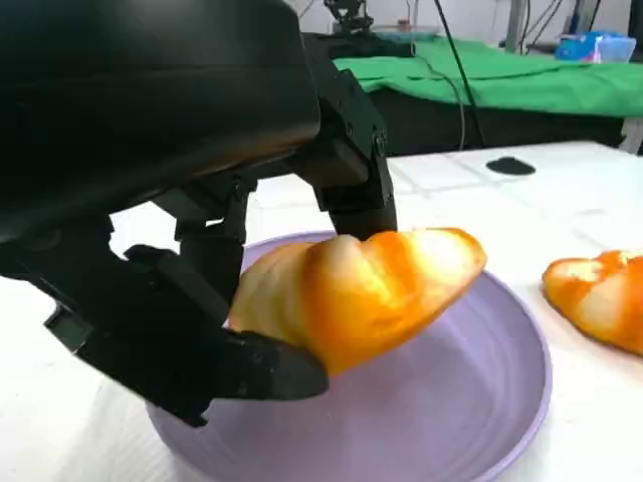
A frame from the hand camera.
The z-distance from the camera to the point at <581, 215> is 0.371 metres.
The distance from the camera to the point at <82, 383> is 0.206 metres.
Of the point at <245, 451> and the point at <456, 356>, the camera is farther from the point at <456, 356>.
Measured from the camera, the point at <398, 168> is 0.494 metres away.
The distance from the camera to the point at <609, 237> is 0.333 metres.
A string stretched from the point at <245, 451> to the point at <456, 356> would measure 0.118 metres.
